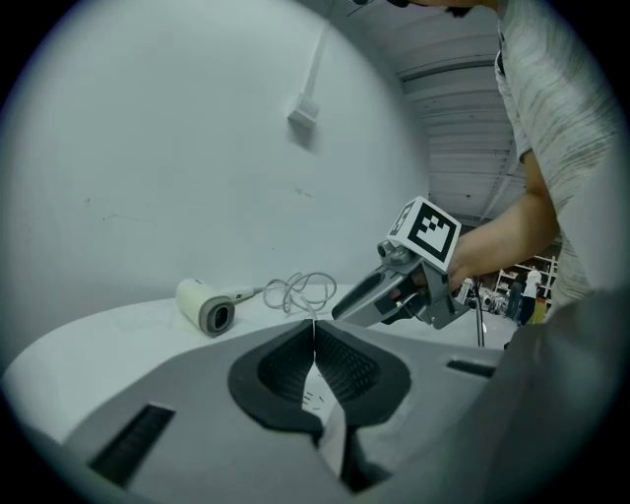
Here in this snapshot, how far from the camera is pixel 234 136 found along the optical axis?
292 millimetres

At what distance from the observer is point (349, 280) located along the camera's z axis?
0.719 metres

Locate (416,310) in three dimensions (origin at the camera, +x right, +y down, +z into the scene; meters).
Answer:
(0.130, 0.078, 0.160)

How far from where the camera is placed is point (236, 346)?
0.218ft

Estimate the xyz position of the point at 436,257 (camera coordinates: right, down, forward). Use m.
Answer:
(0.142, 0.009, 0.145)

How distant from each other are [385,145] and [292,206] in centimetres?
77.3

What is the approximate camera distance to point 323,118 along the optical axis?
439 millimetres

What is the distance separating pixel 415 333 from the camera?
0.281 meters

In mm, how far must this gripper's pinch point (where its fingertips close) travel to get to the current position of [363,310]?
72

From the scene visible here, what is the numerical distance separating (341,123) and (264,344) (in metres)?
0.726

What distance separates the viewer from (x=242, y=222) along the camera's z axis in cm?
35.8

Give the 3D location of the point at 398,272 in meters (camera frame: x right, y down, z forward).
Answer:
(0.099, 0.026, 0.162)

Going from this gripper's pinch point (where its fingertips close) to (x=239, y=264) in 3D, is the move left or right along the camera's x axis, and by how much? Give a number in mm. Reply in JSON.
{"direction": "left", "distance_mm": 209}

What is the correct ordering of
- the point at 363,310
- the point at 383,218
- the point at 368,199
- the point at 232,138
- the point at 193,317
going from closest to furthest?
the point at 363,310, the point at 193,317, the point at 232,138, the point at 368,199, the point at 383,218

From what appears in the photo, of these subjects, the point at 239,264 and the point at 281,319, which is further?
the point at 239,264

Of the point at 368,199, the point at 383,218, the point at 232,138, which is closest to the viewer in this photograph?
the point at 232,138

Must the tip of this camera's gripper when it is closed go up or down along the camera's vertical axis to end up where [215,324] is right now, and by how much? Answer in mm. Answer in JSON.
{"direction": "down", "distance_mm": 70}

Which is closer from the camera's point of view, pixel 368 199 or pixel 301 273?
pixel 301 273

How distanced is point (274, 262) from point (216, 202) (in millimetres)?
229

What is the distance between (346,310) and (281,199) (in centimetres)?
35.5

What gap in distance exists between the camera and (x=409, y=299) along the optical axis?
157 millimetres

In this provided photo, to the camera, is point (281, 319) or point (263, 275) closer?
point (281, 319)

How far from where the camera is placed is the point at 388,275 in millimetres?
178

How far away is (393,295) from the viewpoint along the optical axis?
0.157 meters

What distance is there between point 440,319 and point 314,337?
0.177 metres

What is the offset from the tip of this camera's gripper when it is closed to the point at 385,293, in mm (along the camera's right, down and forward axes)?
(71, -4, 43)

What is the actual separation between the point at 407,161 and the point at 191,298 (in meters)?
1.519
